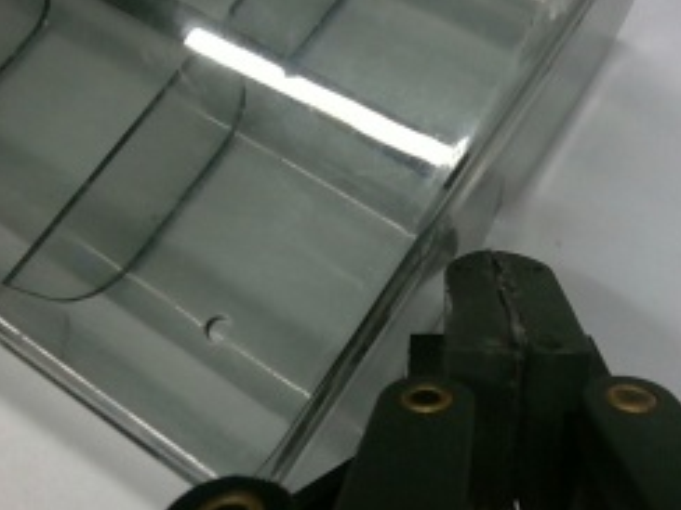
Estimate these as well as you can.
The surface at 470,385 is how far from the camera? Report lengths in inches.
2.9in
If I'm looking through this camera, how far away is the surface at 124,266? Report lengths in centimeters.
12.5cm
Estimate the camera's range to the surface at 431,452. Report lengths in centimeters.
5.9cm
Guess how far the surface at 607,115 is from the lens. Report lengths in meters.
0.129m
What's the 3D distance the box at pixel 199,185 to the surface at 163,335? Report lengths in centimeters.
3.2cm
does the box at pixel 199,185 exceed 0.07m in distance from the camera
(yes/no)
Yes
